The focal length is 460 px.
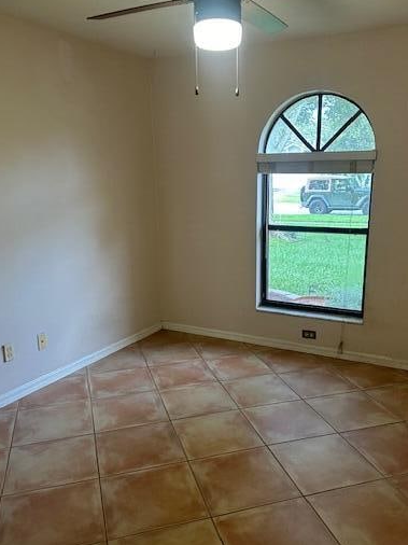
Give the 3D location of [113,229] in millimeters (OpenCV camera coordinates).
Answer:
(-765, -356, 3971)

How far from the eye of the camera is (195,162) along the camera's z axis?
4.13 m

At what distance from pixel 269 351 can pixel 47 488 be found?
222 centimetres

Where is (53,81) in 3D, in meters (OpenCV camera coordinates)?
(-1.04, -1.32, 3.32)

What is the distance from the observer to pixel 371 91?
3.34 meters

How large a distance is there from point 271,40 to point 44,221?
2.16m

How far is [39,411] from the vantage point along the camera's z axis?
304 cm

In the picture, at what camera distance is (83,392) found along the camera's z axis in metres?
3.30

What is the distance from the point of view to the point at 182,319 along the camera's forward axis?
4522mm

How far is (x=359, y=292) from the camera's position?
147 inches

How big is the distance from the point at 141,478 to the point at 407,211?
257 centimetres

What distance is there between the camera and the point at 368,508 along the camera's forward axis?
2.05 meters

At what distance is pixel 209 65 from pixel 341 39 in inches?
42.3

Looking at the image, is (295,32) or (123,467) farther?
(295,32)

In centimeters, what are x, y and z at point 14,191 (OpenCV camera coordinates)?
(-123, -53, 309)

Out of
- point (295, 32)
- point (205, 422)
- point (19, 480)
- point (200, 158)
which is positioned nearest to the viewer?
point (19, 480)

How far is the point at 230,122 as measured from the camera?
390 cm

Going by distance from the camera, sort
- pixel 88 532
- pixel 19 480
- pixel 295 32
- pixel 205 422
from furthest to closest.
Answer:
pixel 295 32 > pixel 205 422 > pixel 19 480 > pixel 88 532

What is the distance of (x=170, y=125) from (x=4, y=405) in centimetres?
267

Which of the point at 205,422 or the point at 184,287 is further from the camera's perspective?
the point at 184,287

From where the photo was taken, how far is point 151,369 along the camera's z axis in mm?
3667

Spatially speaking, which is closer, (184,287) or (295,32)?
(295,32)

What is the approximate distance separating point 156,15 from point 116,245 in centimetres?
177
